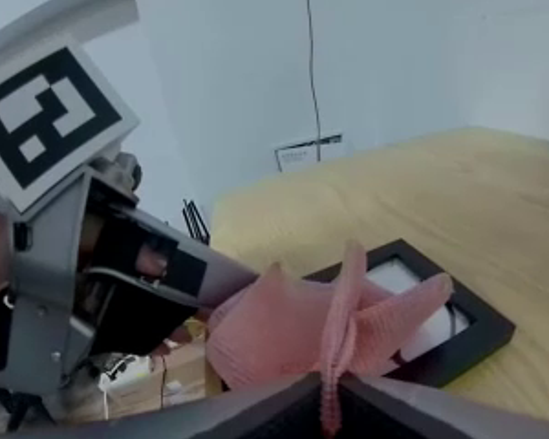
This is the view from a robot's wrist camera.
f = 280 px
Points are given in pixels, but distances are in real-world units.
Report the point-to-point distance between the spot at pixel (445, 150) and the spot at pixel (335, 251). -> Roughly 32.3 centimeters in a straight line.
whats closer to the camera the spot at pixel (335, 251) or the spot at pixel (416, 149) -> I'd say the spot at pixel (335, 251).
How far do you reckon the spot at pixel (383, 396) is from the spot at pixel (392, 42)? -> Roughly 92.4 centimeters in a straight line.
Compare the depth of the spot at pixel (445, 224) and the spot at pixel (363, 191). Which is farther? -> The spot at pixel (363, 191) is more distant.
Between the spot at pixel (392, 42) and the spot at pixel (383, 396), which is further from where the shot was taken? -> the spot at pixel (392, 42)
